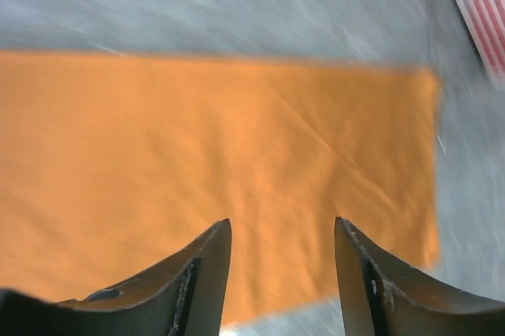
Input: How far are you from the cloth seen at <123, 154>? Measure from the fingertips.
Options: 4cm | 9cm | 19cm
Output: 19cm
